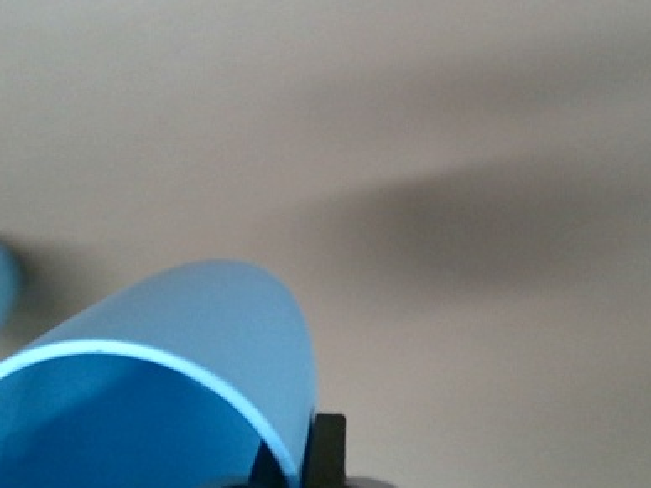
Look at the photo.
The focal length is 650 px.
[request] Between the spot at pixel (526, 77) and the spot at pixel (88, 386), which is at greater depth?
[reply] the spot at pixel (526, 77)
[request] Check if the spot at pixel (178, 368) is closer to camera than the spot at pixel (385, 290).
[reply] yep
[request] What's the as-the-crow-flies distance from the spot at pixel (526, 77) to the spot at pixel (178, 368)?
[reply] 11.0 inches
[request] Estimate the camera's range to the spot at pixel (111, 332).
[reply] 5.3 inches
[request] What's the range from the camera to the spot at pixel (383, 331)?
[reply] 16.2 inches
[request] How long would a straight line from the spot at pixel (385, 290) to the spot at pixel (557, 175) be?
[reply] 4.8 inches
[request] Estimate the distance that separates the spot at pixel (111, 332) and the spot at pixel (383, 331).
[reply] 11.4 inches
